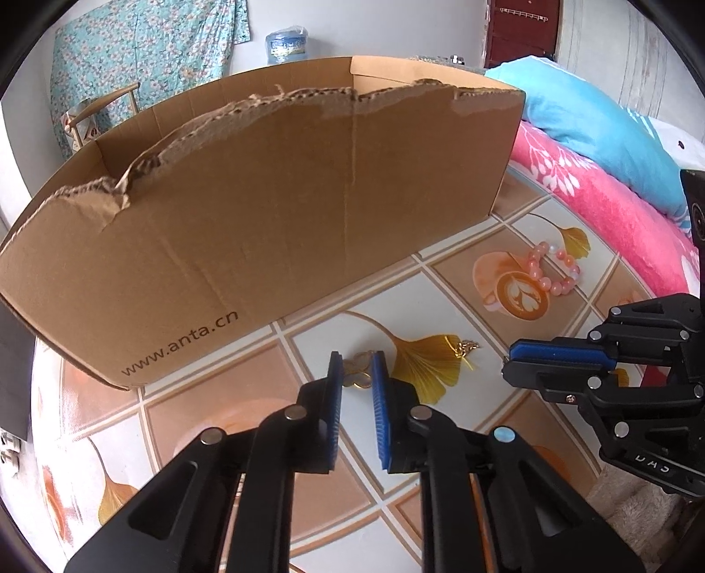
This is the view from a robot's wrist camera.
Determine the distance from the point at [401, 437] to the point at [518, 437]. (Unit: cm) Best guess: 3.6 centimeters.
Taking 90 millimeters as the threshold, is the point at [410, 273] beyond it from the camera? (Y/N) Y
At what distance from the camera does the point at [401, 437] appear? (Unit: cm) I'd estimate 7.1 centimeters.
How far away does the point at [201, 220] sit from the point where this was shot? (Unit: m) It's about 0.078 meters away.
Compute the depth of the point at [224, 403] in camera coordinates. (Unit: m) 0.115 meters or so.
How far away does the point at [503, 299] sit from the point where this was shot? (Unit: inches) It's about 5.9 inches away.
